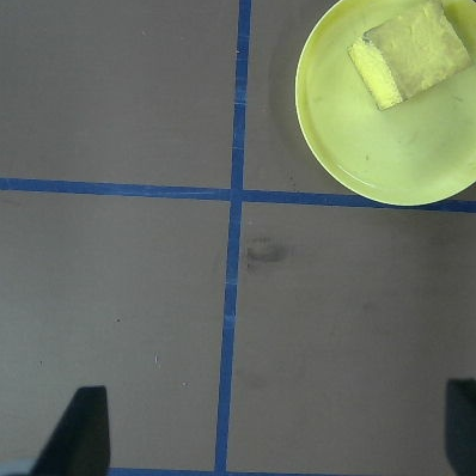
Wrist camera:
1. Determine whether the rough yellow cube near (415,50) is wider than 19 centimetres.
no
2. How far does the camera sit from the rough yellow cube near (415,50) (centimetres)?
41 centimetres
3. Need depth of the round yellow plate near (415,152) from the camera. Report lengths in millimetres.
466 millimetres
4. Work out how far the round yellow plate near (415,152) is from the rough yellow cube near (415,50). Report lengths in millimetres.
93 millimetres
